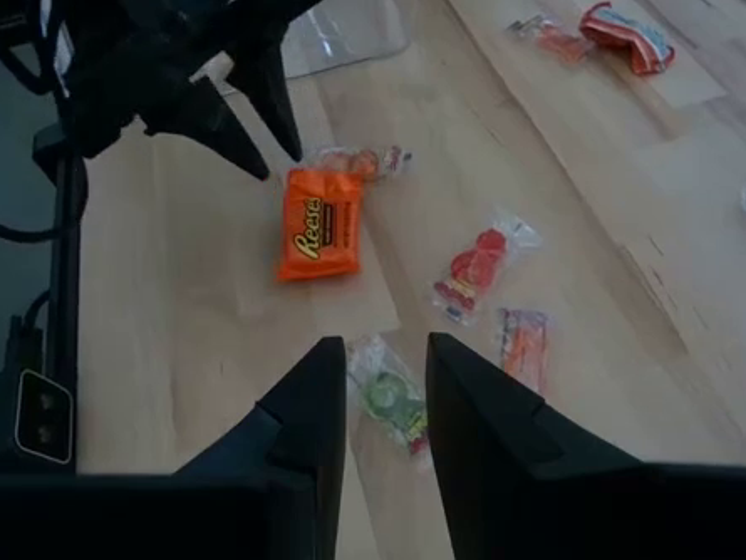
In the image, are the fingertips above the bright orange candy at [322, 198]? no
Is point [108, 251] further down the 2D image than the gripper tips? no
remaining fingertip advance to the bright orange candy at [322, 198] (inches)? 9.7
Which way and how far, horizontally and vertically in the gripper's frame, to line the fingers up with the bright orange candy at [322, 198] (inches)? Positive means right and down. (-0.4, 1.2)
